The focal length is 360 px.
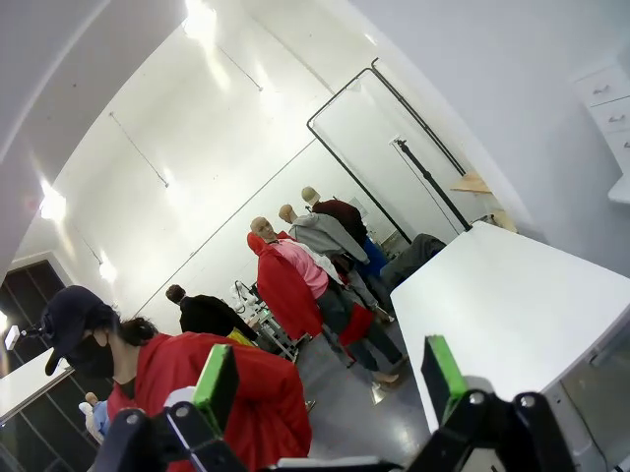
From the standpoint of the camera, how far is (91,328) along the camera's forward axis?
0.718 m

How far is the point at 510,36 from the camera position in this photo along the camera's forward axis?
3.590 feet

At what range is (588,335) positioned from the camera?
587mm

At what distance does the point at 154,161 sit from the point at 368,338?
5.296m

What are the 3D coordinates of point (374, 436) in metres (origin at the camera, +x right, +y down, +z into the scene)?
(0.399, 1.305, 2.151)

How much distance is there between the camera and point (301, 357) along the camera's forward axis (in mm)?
4758

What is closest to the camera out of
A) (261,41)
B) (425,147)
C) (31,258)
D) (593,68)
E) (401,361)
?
(593,68)

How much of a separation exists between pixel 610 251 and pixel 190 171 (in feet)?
20.169

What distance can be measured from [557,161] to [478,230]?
0.498m

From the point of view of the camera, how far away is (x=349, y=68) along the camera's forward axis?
18.651ft

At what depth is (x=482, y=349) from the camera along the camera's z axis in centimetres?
85.2

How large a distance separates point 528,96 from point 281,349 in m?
4.746

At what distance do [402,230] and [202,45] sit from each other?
4.889m

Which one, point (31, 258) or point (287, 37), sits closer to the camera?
point (287, 37)

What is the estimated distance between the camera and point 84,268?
6.435m

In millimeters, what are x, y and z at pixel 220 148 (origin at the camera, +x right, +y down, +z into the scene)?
(-1690, -1692, 5930)

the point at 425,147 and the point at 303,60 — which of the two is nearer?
the point at 425,147

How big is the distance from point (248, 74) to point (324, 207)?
3643 millimetres

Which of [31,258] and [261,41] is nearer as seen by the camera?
[261,41]

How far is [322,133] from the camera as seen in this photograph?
12.037 feet

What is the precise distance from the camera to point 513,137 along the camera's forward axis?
3.919ft

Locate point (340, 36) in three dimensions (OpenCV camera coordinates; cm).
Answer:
(42.9, -370.4, 554.1)

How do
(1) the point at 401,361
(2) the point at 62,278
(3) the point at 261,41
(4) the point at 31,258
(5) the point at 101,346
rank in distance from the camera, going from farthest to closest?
(2) the point at 62,278
(4) the point at 31,258
(3) the point at 261,41
(1) the point at 401,361
(5) the point at 101,346
